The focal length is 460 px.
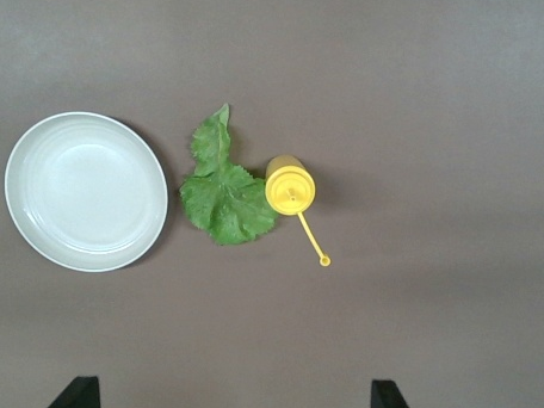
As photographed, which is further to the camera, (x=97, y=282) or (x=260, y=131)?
(x=97, y=282)

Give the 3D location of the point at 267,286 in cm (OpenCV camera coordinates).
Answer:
(-0.6, 11.0, 60.9)

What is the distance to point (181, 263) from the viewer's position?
60.3cm

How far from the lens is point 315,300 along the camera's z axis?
612 mm

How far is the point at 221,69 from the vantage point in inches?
21.84

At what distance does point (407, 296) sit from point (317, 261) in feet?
0.426

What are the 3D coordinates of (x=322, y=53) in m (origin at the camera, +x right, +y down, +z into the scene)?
(0.059, -0.177, 0.550)

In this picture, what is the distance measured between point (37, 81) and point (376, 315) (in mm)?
521

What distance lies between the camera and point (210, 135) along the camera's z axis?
0.560 m

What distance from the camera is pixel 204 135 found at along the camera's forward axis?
56.2cm

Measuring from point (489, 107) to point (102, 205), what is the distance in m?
0.493

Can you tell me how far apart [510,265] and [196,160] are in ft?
1.409

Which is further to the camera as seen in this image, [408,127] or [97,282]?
[97,282]

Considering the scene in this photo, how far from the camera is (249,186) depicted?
1.815ft

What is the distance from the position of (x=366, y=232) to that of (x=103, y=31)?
0.402 meters

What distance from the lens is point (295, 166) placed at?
0.457m

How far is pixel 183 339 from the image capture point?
0.625 m

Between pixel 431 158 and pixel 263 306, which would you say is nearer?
pixel 431 158

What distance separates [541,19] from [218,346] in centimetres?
56.9

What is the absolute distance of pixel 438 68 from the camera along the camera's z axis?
21.78 inches

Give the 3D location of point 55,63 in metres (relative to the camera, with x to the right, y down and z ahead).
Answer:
(-0.259, -0.167, 0.553)
